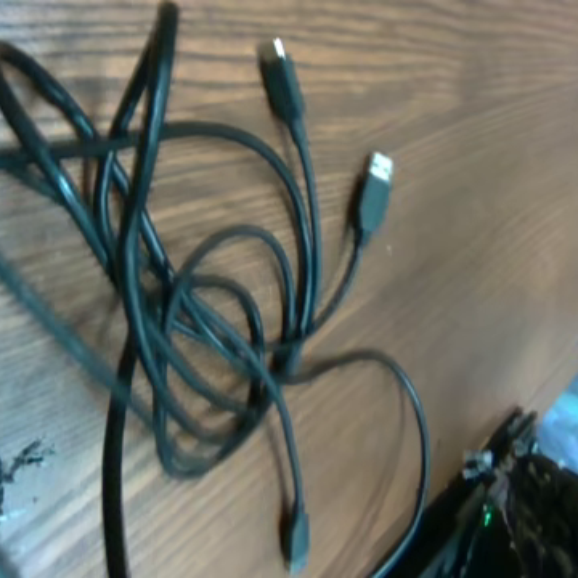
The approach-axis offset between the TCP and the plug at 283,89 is 0.150 m.
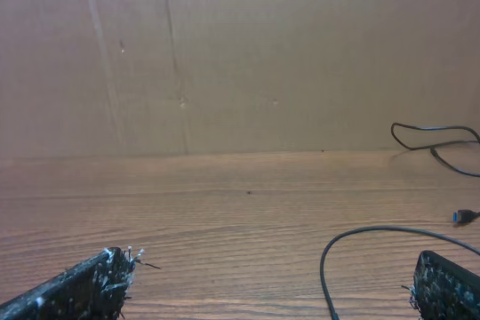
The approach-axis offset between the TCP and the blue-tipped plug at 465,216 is 0.264 m.
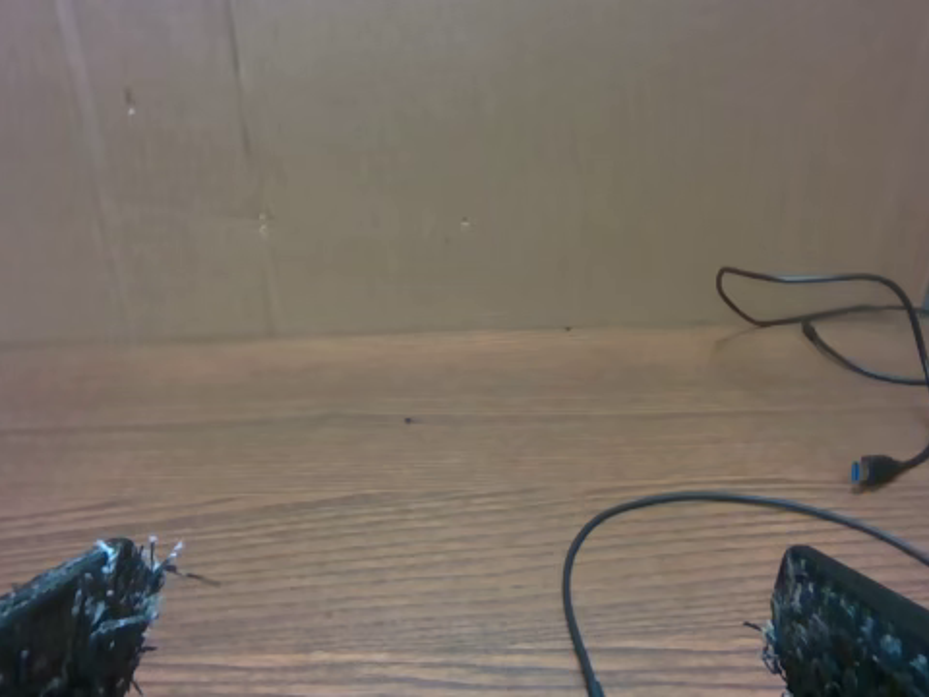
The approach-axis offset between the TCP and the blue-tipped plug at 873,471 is 0.263 m.
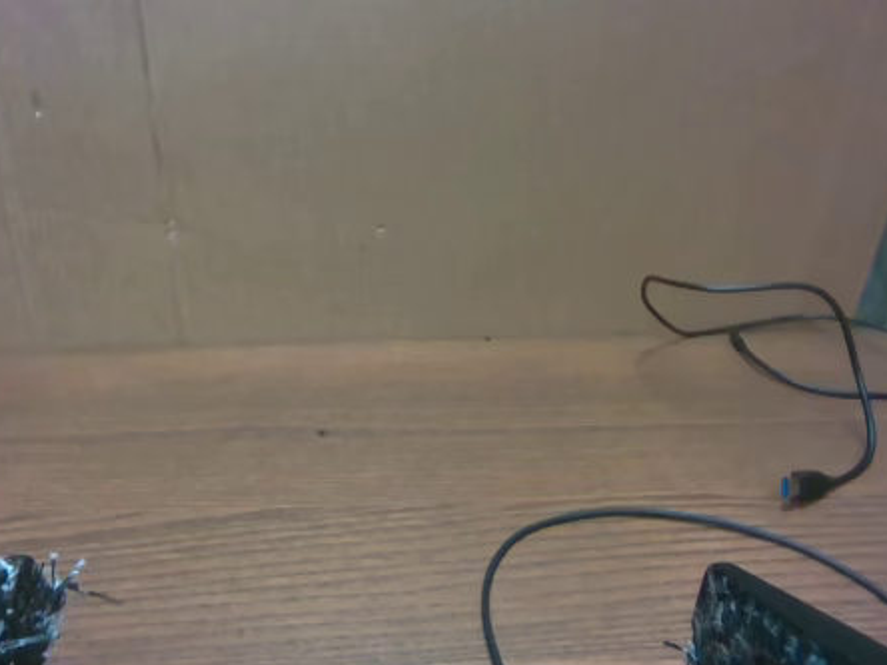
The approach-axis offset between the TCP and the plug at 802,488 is 0.262 m.
